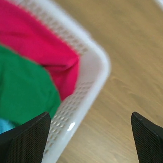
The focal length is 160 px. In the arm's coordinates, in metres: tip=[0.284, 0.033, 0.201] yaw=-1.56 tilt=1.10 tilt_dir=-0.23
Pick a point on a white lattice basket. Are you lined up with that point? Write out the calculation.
White lattice basket: pixel (95, 73)
Going straight down, the gripper lands at: (60, 119)
Offset right in the image ≈ 0.052 m
Offset up in the image ≈ 0.076 m
Image right, in the arm's axes = (cos(yaw), sin(yaw)) = (cos(-1.56), sin(-1.56)) = (0.011, -1.000)
Image up, in the arm's axes = (-sin(yaw), cos(yaw)) = (1.000, 0.011)
Move = offset right × image right + offset up × image up = 0.052 × (0.011, -1.000) + 0.076 × (1.000, 0.011) = (0.077, -0.051) m
Goal = tip + move = (0.284, 0.033) + (0.077, -0.051) = (0.361, -0.018) m
Length of the move = √(0.077² + (-0.051)²) = 0.092 m
Lined up (within 0.02 m)? 0.092 ≥ 0.02, so no
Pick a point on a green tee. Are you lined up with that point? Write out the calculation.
Green tee: pixel (16, 77)
Going straight down, the gripper lands at: (60, 119)
Offset right in the image ≈ -0.066 m
Offset up in the image ≈ 0.058 m
Image right, in the arm's axes = (cos(yaw), sin(yaw)) = (cos(-1.56), sin(-1.56)) = (0.011, -1.000)
Image up, in the arm's axes = (-sin(yaw), cos(yaw)) = (1.000, 0.011)
Move = offset right × image right + offset up × image up = -0.066 × (0.011, -1.000) + 0.058 × (1.000, 0.011) = (0.057, 0.067) m
Goal = tip + move = (0.284, 0.033) + (0.057, 0.067) = (0.341, 0.100) m
Length of the move = √(0.057² + 0.067²) = 0.088 m
Lined up (within 0.02 m)? 0.088 ≥ 0.02, so no
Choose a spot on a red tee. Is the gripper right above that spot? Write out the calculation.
Red tee: pixel (25, 31)
Going straight down, the gripper lands at: (60, 119)
Offset right in the image ≈ -0.061 m
Offset up in the image ≈ 0.138 m
Image right, in the arm's axes = (cos(yaw), sin(yaw)) = (cos(-1.56), sin(-1.56)) = (0.011, -1.000)
Image up, in the arm's axes = (-sin(yaw), cos(yaw)) = (1.000, 0.011)
Move = offset right × image right + offset up × image up = -0.061 × (0.011, -1.000) + 0.138 × (1.000, 0.011) = (0.137, 0.063) m
Goal = tip + move = (0.284, 0.033) + (0.137, 0.063) = (0.421, 0.096) m
Length of the move = √(0.137² + 0.063²) = 0.151 m
Lined up (within 0.02 m)? 0.151 ≥ 0.02, so no
